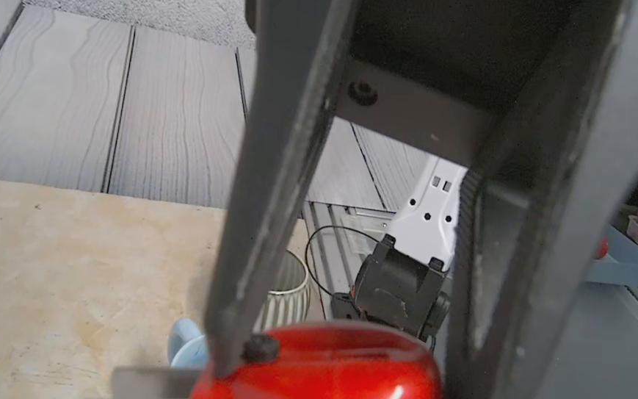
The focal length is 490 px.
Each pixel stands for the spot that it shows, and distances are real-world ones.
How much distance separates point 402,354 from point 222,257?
1.19 inches

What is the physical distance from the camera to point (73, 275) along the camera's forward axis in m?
0.53

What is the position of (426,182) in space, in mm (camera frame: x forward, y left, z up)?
(441, -96, 13)

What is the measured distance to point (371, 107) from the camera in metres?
0.13

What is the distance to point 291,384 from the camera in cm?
6.7

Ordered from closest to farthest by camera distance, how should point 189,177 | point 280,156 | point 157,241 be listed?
point 280,156 → point 157,241 → point 189,177

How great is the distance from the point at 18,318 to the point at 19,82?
1.003 ft

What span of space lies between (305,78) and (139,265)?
544 mm

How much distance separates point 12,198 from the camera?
60.6cm

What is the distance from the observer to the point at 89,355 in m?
0.45

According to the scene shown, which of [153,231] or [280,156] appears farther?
[153,231]

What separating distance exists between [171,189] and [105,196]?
0.328 feet

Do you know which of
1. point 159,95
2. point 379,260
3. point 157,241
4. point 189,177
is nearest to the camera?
point 379,260

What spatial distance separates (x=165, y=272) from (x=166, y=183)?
7.39 inches

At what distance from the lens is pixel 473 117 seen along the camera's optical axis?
118 mm

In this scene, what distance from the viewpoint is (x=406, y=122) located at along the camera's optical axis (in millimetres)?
127

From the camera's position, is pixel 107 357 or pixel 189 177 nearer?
pixel 107 357

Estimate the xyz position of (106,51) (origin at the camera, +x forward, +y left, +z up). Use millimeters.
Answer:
(630, 270, 175)

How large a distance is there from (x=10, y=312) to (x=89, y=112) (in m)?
0.28

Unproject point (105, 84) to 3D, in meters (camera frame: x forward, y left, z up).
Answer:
(0.646, 0.279, 0.138)

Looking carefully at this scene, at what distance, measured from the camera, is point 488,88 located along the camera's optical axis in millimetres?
116

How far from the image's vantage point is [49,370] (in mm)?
426
